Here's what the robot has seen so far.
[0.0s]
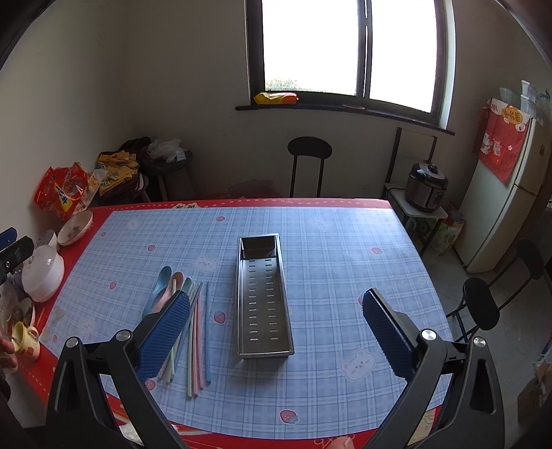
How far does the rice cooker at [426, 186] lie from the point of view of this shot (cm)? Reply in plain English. Around 102.8 centimeters.
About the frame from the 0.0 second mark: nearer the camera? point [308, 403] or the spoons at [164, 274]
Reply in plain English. Point [308, 403] is in front.
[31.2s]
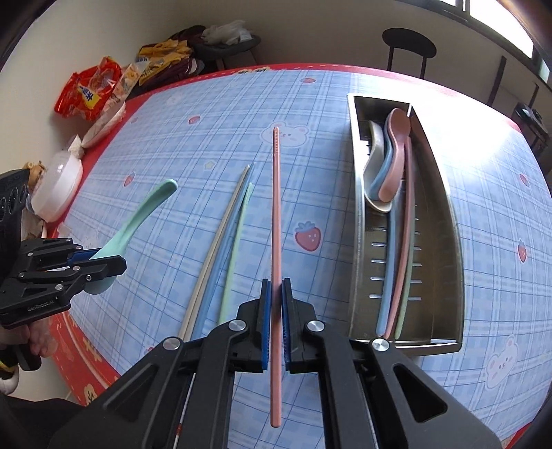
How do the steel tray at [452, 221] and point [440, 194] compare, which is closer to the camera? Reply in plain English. It's the steel tray at [452, 221].
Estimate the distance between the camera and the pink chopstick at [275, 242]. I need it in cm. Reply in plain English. About 13.7 centimeters from the camera.
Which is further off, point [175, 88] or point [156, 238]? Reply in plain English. Point [175, 88] is further.
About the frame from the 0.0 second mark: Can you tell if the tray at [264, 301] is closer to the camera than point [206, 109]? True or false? True.
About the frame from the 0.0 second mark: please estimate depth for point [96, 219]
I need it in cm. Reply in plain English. Roughly 64.8 centimeters from the viewpoint.
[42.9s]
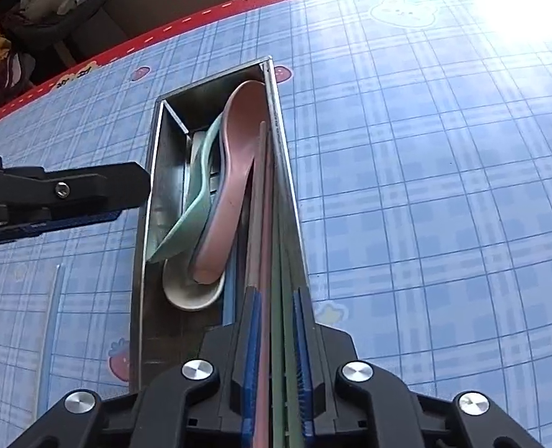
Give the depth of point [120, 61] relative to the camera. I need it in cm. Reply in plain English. It's roughly 43.2 centimeters from the lens.
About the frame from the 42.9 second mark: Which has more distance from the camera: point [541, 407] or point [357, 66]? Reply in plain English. I think point [357, 66].
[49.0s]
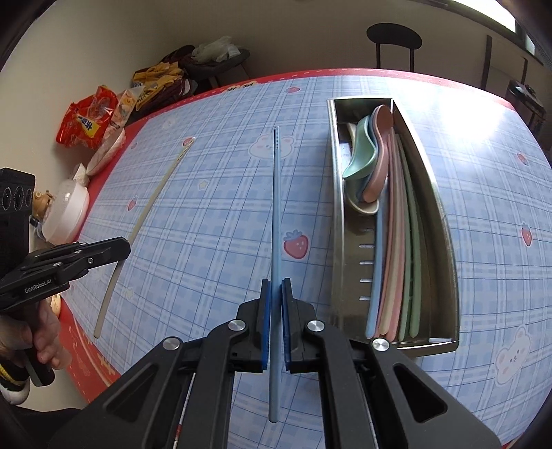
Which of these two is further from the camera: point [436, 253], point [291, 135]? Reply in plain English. Point [291, 135] is deeper.
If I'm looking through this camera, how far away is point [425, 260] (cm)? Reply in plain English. Depth: 15.6 centimeters.
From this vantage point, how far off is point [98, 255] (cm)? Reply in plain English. Maybe 12.9 centimeters.
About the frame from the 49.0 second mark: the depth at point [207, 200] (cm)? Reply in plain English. Roughly 27.0 centimeters from the viewpoint.
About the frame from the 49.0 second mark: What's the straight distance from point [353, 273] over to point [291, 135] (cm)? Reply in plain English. 20.5 centimeters or so.
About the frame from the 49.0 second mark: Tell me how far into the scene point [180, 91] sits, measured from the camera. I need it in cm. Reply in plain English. Approximately 68.0 centimeters.
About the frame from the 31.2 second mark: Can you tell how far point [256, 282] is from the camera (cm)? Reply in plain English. I'd estimate 19.0 centimeters.
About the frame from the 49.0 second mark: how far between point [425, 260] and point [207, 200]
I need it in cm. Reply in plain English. About 26.2 centimeters.
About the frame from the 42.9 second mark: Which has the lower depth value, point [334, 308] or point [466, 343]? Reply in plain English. Point [466, 343] is nearer the lens.
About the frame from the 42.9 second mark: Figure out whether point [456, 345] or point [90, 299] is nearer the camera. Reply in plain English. Point [456, 345], I think.
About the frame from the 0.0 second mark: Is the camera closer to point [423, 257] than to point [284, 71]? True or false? False.
